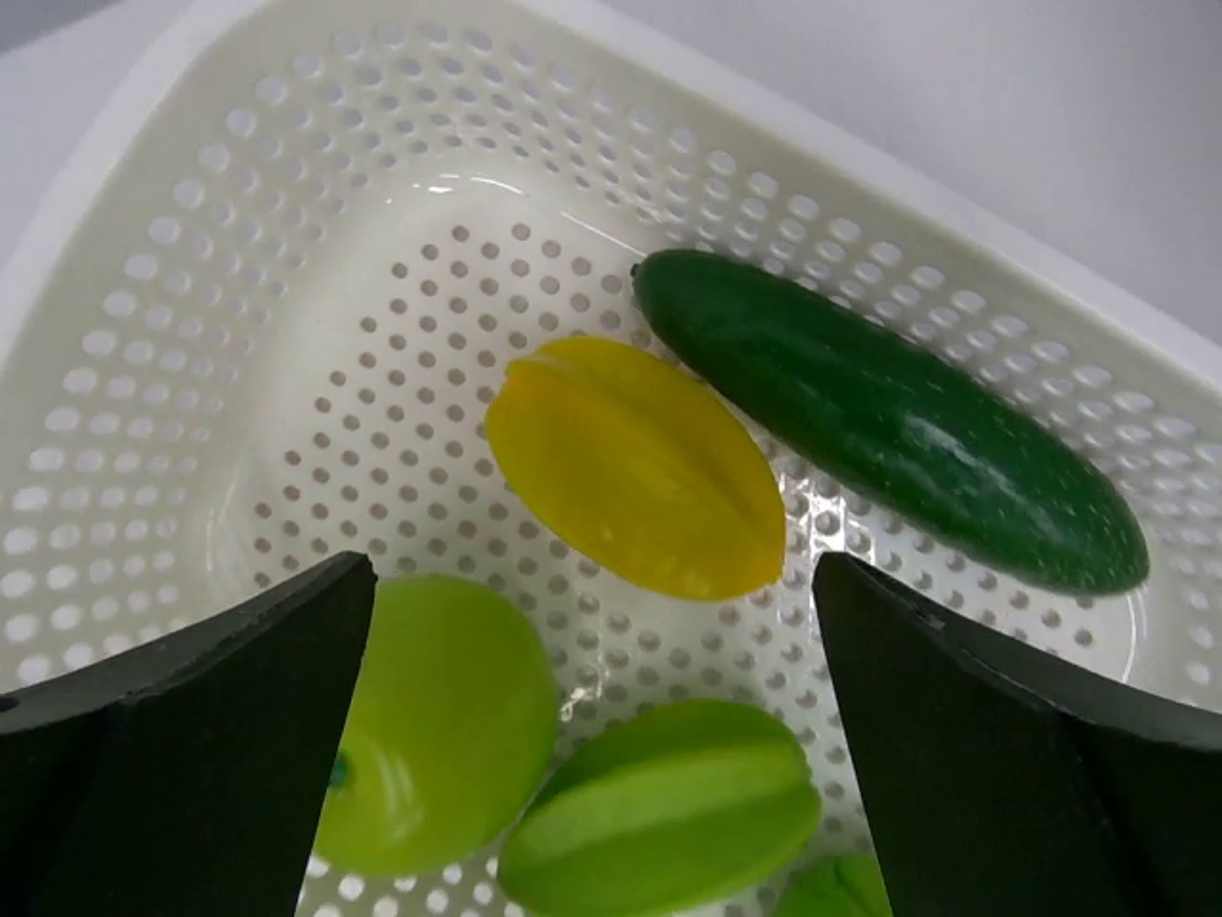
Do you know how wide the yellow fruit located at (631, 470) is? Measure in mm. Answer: 58 mm
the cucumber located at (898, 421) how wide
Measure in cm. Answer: 4.3 cm
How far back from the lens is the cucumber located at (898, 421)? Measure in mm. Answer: 201 mm
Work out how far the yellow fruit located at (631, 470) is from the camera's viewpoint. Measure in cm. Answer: 19.7 cm
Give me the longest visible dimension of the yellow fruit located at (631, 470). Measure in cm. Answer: 9.0 cm
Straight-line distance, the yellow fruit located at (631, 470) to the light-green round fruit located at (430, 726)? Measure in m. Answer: 0.081 m
